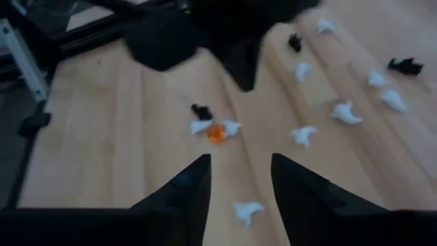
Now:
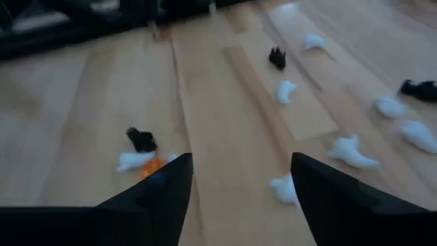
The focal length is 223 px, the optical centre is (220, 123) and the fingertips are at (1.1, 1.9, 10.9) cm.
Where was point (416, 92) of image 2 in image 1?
[398, 68]
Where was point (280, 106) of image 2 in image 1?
[297, 83]
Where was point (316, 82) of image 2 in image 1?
[324, 61]
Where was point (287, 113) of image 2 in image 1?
[302, 88]
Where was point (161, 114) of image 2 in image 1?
[211, 93]
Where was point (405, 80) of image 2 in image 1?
[391, 59]
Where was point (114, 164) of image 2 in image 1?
[186, 129]
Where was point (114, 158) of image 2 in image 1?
[185, 125]
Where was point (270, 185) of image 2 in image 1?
[290, 134]
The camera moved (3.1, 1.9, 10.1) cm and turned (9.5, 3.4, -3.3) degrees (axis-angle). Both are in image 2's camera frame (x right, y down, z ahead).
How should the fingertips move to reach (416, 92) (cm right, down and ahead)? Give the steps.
Same point in image 1: (398, 68)
Lens distortion: small
Corrected for the turn = (398, 68) rotated by (-9.5, -3.4, 3.3) degrees = (375, 117)
Shift in x = 375 - 416 = -41 px
Pixels from centre = 375 - 220 = 155 px
Depth = (focal length * move right - pixels from centre * move ahead) / shift = (223 * 3.1 - 155 * 10.1) / (-41) = (691.3 - 1565.5) / (-41) = -874.2 / (-41) = 21.3 cm
Right of the camera ≈ 18.9 cm
Down from the camera ≈ -3.0 cm
Offset = (right, down, depth) - fingertips = (18.9, -3.0, 21.3) - (1.1, 1.9, 10.9) = (17.8, -4.9, 10.4) cm
Between the fingers? no
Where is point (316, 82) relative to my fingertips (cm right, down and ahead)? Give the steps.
Same point in image 1: (324, 61)
Lens distortion: small
Corrected for the turn = (324, 61) rotated by (-9.5, -3.4, 3.3) degrees = (308, 106)
Shift in y = 106 - 82 = 24 px
Pixels from centre = 106 - 123 = -17 px
Depth = (focal length * move down - pixels from centre * move ahead) / shift = (223 * 1.9 - (-17) * 10.1) / 24 = (423.7 - (-171.7)) / 24 = 595.4 / 24 = 24.8 cm
Right of the camera = (x - centre x) * depth / focal length = (316 - 220) * 24.8 / 223 = 10.7 cm
Down from the camera = (y - centre y) * depth / focal length = (82 - 123) * 24.8 / 223 = -4.6 cm
Offset = (right, down, depth) - fingertips = (10.7, -4.6, 24.8) - (1.1, 1.9, 10.9) = (9.6, -6.5, 13.9) cm
Between the fingers? no
